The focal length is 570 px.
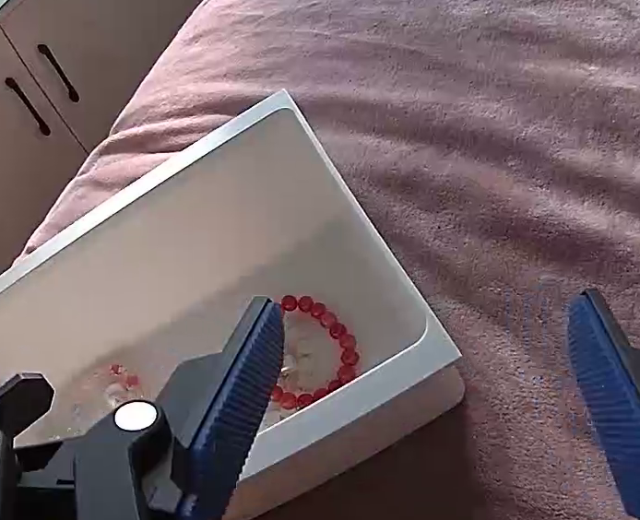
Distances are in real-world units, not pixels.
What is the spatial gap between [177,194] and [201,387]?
0.233 metres

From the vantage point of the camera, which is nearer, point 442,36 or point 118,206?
point 118,206

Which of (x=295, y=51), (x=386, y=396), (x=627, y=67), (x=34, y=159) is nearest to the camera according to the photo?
(x=386, y=396)

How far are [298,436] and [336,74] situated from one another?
0.315 metres

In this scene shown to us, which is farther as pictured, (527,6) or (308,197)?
(527,6)

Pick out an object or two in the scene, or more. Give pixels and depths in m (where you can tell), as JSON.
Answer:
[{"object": "white bin", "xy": [208, 217], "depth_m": 0.338}, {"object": "red bead bracelet", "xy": [328, 355]}]

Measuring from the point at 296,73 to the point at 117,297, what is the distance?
0.773 ft

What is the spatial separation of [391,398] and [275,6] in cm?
44.1

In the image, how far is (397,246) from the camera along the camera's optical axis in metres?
0.345

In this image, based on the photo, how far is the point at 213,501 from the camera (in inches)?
3.37

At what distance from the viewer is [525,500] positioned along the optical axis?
0.812 ft

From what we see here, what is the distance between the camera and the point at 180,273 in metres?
0.363

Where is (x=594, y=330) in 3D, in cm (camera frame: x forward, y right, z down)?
(10.2, 5.3, 1.5)

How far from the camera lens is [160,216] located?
12.76 inches

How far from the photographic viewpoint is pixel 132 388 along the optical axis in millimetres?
368

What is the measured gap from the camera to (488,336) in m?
0.302

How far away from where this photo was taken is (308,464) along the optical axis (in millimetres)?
252

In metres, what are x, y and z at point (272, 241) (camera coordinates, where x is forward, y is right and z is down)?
(0.373, -0.031, -0.012)
